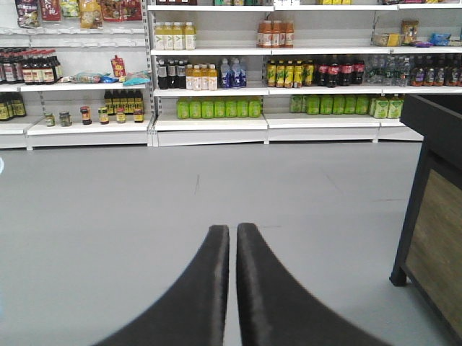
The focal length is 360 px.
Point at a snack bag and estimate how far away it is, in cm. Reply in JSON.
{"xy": [31, 12], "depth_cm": 269.3}
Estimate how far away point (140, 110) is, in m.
2.842
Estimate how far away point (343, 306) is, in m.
1.319
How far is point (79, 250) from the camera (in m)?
1.632
